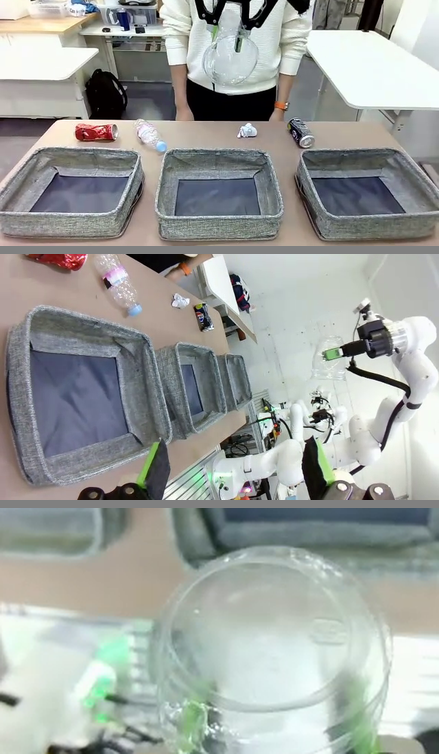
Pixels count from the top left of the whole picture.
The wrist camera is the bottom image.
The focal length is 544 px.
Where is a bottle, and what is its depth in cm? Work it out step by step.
Location: (270, 634)
Opposite edges: (160, 701), (375, 736)
Size in the image = √((375 − 160)² + (736 − 701)²) = 218 px
Physical size ≈ 4.4 cm
Distance from the camera = focal length × physical size / size in the image = 544 × 4.4 / 218 = 11.0 cm
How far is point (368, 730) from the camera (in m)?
0.10
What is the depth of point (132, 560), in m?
0.61
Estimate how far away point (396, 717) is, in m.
0.80
